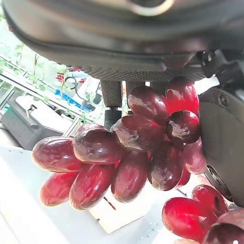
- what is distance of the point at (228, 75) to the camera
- 5.5 centimetres
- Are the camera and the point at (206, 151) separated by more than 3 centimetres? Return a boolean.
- True
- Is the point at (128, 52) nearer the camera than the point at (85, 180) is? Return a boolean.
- True
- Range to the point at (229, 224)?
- 6.7 centimetres
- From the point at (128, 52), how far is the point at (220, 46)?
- 3.0 centimetres
